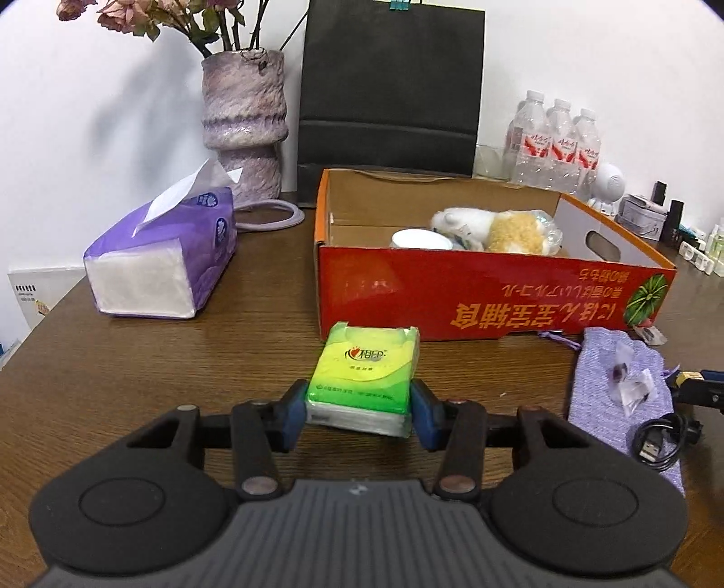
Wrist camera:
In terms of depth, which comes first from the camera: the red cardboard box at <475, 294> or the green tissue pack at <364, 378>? The green tissue pack, it seems.
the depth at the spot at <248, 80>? The spot at <248, 80> sits about 36.7 cm away.
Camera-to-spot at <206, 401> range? Roughly 17.6 cm.
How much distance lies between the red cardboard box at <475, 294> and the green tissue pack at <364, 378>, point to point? Close to 9.7 cm.
